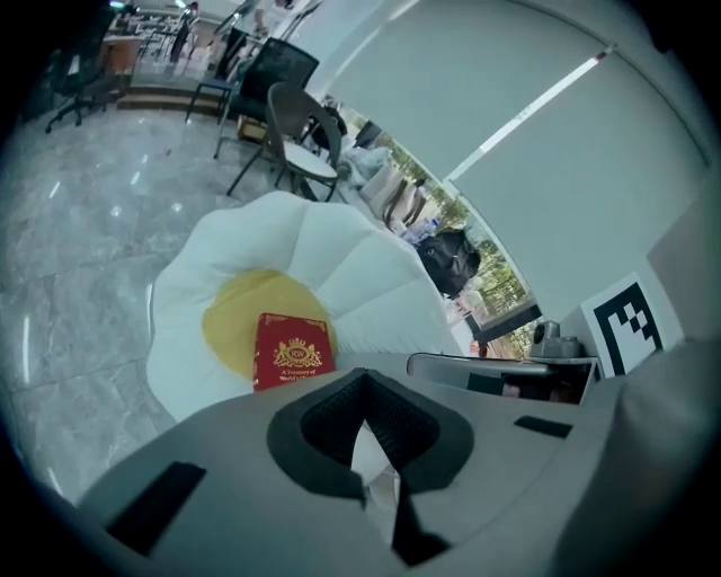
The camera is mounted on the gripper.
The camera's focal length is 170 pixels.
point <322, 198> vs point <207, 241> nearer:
Point <207, 241>
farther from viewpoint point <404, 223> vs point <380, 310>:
Point <404, 223>
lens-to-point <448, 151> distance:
74cm
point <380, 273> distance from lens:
55cm
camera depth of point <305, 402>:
7cm
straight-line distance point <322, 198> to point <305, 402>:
125cm
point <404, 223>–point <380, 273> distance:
51cm
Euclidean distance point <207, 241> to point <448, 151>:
116cm
